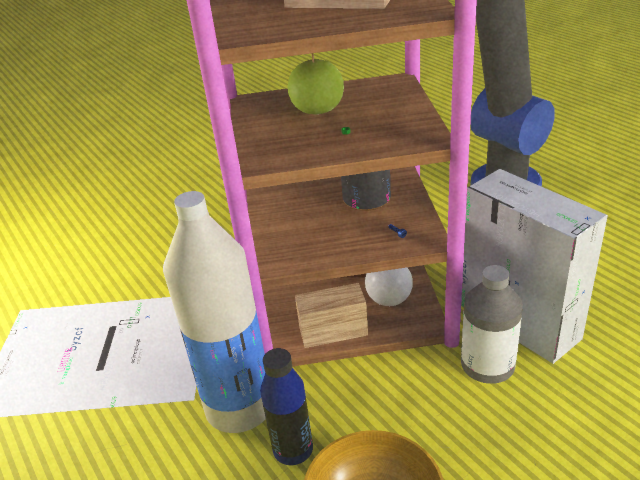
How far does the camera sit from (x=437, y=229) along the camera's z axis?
2.777ft

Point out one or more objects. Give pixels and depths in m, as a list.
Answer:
- bottle [491, 328]: 0.782 m

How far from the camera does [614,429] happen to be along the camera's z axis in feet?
2.520

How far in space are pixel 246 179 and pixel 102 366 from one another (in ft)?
1.268

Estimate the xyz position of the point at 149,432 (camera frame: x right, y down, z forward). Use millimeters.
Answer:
(-211, 238, 823)

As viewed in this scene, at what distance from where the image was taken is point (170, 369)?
2.971 ft

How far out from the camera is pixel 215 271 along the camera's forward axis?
675 millimetres

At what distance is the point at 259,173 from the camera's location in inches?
28.27

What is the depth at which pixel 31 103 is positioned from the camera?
1695 mm

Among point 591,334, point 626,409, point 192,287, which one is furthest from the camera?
point 591,334

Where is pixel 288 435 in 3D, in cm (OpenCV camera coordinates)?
(-3.5, 21.6, 73.5)

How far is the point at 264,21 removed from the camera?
2.250 ft

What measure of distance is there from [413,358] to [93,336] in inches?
18.25

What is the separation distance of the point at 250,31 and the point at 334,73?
0.151m

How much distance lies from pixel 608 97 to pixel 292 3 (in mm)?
982

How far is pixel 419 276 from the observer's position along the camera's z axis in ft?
3.260

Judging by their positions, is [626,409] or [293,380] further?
[626,409]

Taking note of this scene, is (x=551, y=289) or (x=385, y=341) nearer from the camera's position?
(x=551, y=289)
